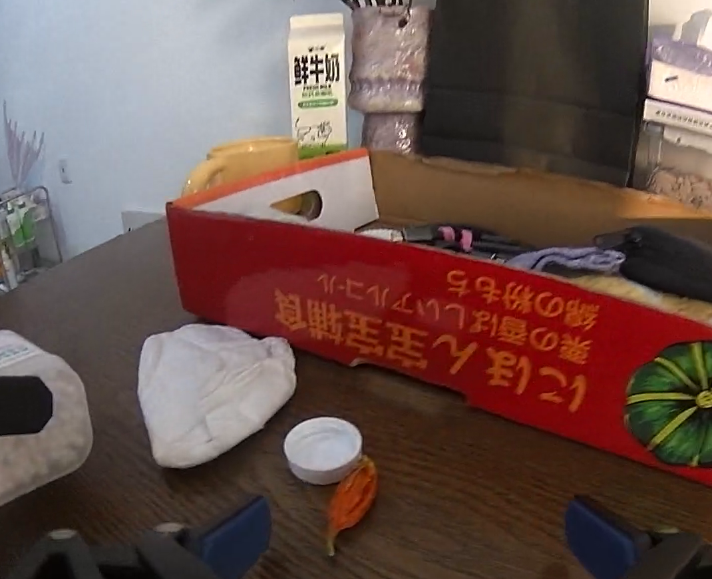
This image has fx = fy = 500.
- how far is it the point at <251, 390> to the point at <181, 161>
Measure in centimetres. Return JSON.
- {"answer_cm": 100.8}
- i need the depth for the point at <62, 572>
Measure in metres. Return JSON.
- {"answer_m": 0.068}
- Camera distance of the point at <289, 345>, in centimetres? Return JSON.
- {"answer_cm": 26.2}
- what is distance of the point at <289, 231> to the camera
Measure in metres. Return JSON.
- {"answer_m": 0.226}
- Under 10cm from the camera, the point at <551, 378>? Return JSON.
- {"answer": false}
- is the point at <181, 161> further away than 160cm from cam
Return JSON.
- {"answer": false}
